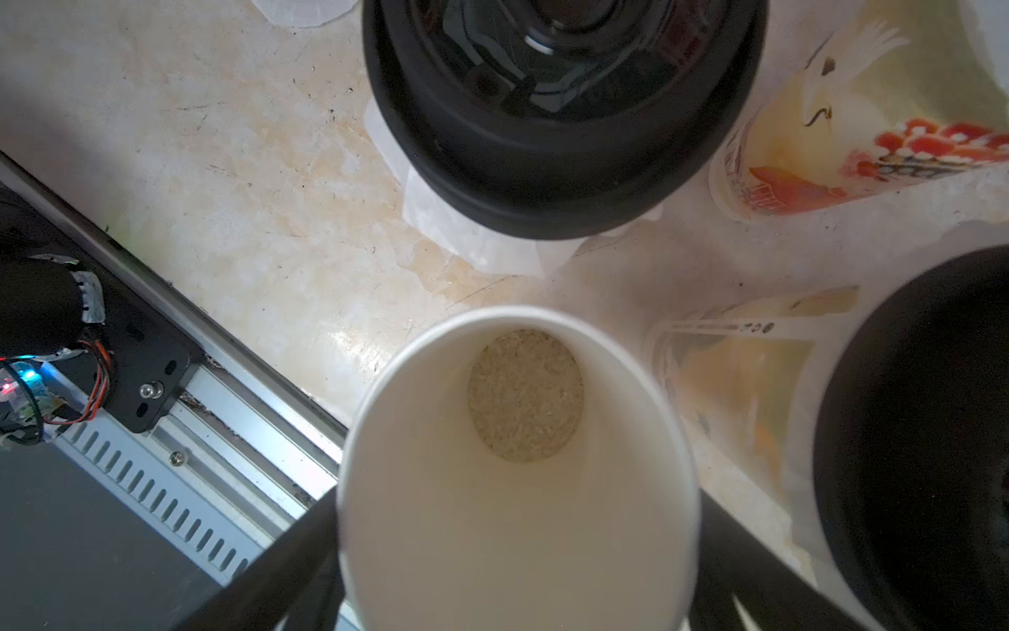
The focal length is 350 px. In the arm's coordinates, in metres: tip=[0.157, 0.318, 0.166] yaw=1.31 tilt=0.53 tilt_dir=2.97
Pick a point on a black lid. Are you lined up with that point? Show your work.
Black lid: at (912, 428)
Going straight down, the gripper lands at: (520, 402)
Gap right in the picture: about 0.081 m
Gap up in the picture: about 0.028 m (as if seen from straight overhead; perspective puts the point's pixel below the landing spot)
Picture right, in the arm's axes = (cos(yaw), sin(yaw)) = (cos(1.31), sin(1.31)) = (0.258, 0.966)
Picture up, in the arm's axes = (-sin(yaw), cos(yaw)) = (-0.966, 0.258)
Move = gap right * picture right + gap up * picture up = 0.081 * (0.258, 0.966) + 0.028 * (-0.966, 0.258) = (-0.006, 0.085) m
New position = tip + move = (0.157, 0.318) + (-0.006, 0.085) = (0.151, 0.403) m
Length of the move = sqrt((-0.006)^2 + 0.085^2) = 0.085 m
Lined up (within 0.02 m)? 0.085 >= 0.02, so no
